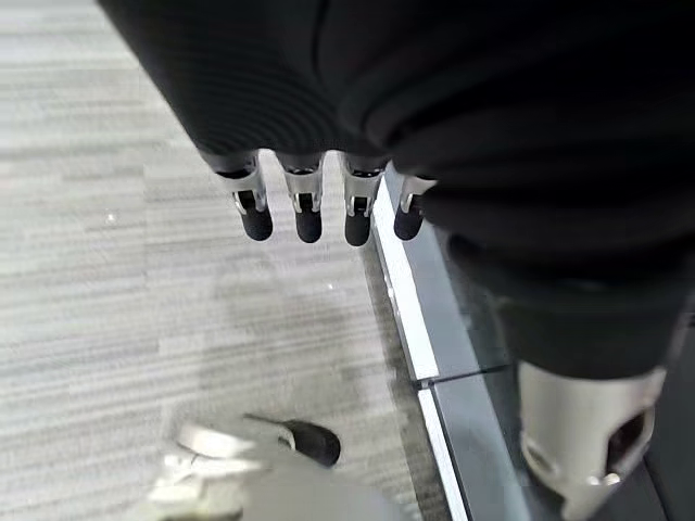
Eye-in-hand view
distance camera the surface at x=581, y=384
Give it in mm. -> roughly 70 millimeters
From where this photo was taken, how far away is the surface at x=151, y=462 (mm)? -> roughly 527 millimeters
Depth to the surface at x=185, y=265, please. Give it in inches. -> roughly 24.9 inches
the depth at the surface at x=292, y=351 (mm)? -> roughly 611 millimeters
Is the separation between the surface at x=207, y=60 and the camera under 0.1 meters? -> yes
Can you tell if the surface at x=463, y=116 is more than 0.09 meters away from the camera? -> no
